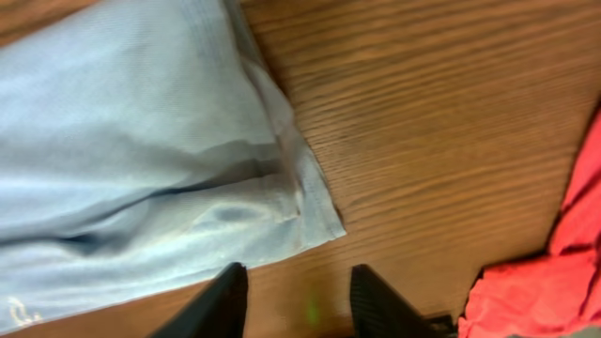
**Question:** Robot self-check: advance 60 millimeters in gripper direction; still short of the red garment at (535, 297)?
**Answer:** yep

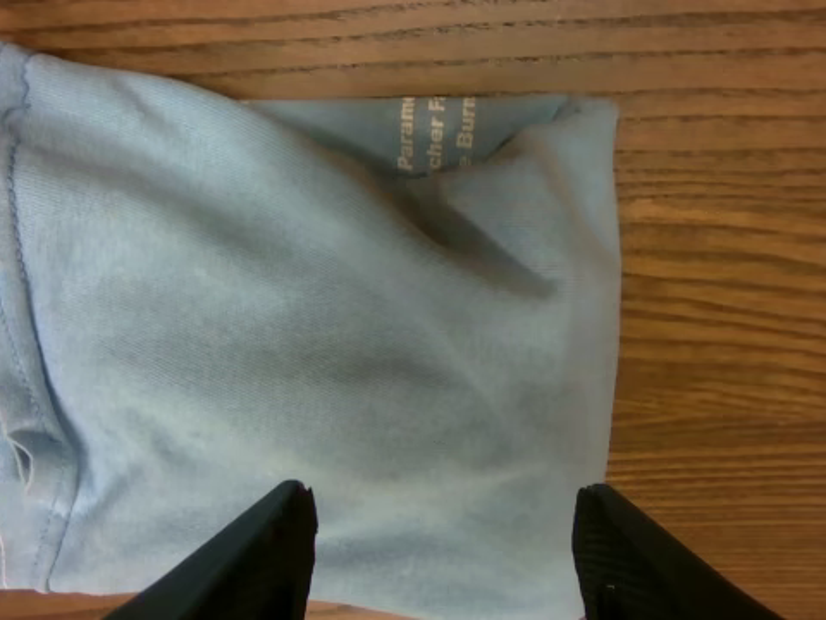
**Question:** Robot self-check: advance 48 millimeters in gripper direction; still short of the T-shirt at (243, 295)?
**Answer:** yep

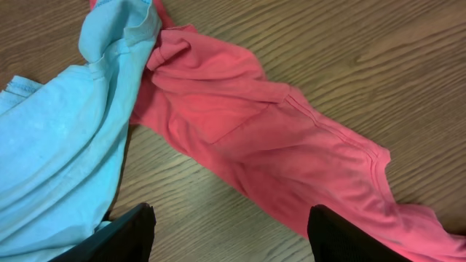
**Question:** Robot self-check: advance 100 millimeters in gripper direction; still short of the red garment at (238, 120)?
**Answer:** yep

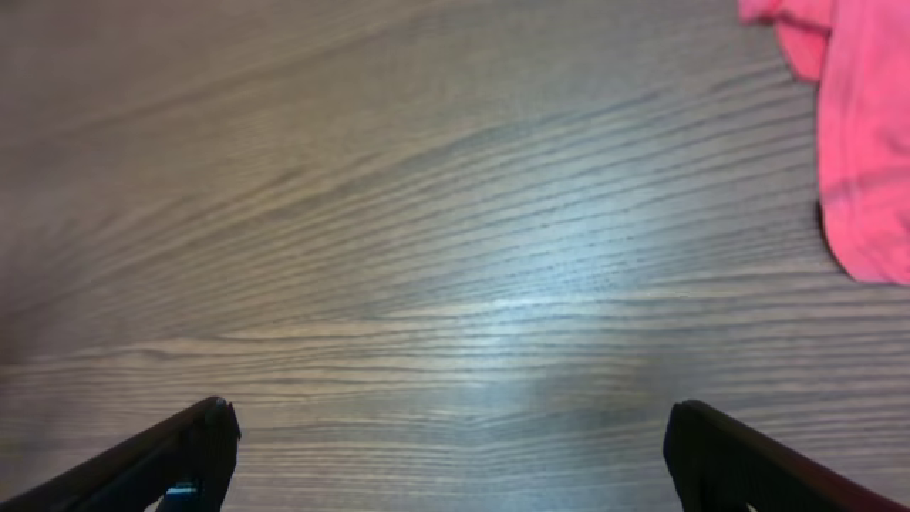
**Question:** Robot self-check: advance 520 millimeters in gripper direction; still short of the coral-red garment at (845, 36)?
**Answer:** nope

